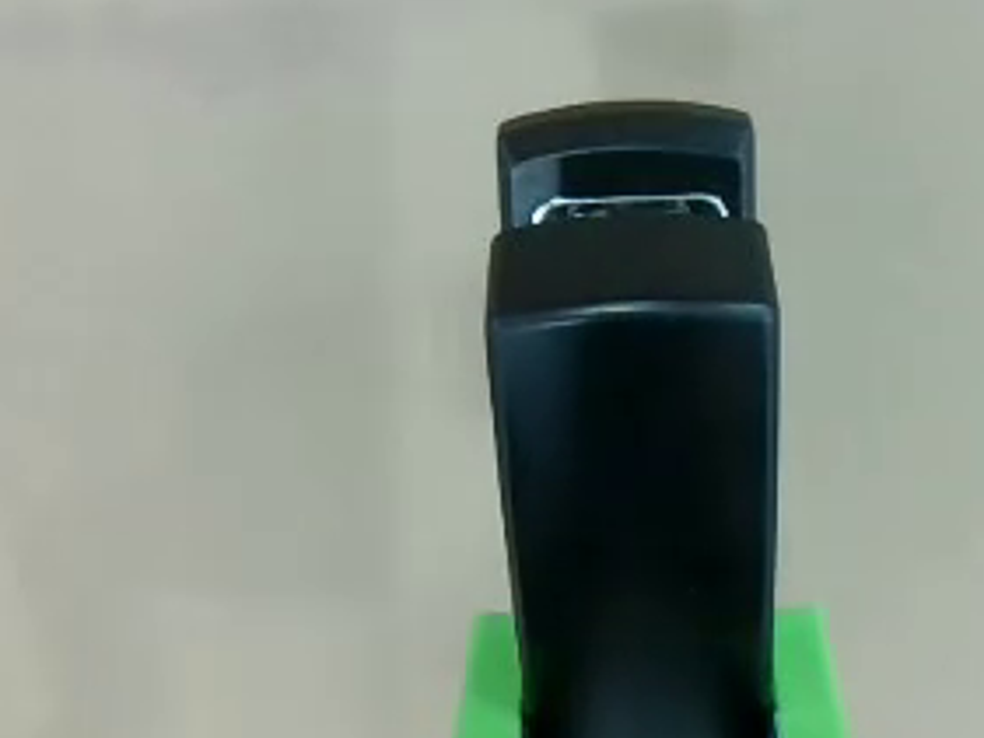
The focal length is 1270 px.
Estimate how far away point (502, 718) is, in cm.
12.5
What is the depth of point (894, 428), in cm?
24.1
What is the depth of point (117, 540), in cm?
24.4
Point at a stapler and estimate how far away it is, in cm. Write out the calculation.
Position in the image: (635, 522)
Edges: (505, 542), (774, 538)
Size in pixels = sqrt((774 - 505)^2 + (542 - 538)^2) = 269 px
Physical size: about 2.5 cm
Depth = focal length * physical size / size in pixels = 1270 * 2.5 / 269 = 11.8 cm
